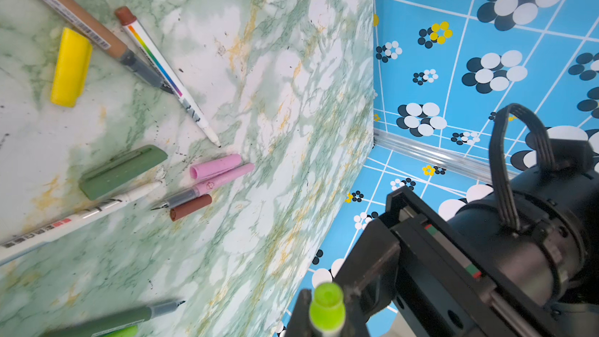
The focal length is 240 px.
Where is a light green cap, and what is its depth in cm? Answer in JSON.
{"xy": [327, 310], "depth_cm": 6.9}
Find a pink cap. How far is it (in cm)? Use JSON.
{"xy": [203, 171], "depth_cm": 24.6}
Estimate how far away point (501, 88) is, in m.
0.554
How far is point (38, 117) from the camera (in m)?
0.145
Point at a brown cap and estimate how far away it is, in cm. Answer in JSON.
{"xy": [203, 201], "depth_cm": 26.0}
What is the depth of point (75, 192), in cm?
17.0
